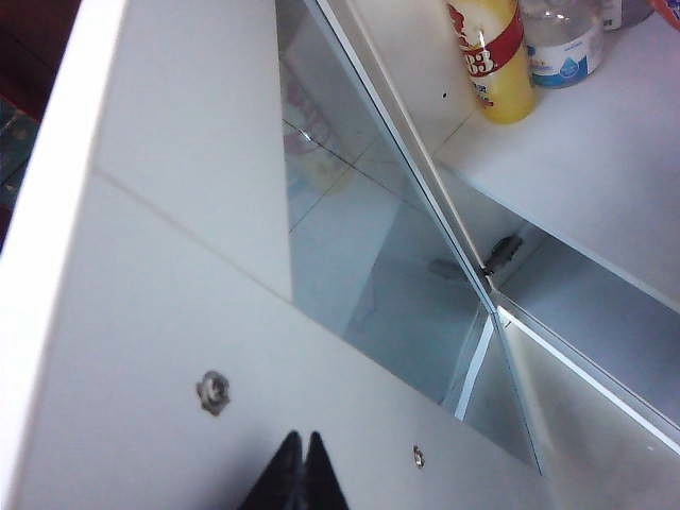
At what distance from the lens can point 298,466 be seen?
0.273 ft

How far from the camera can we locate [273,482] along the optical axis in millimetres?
79

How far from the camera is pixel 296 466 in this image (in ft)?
0.273
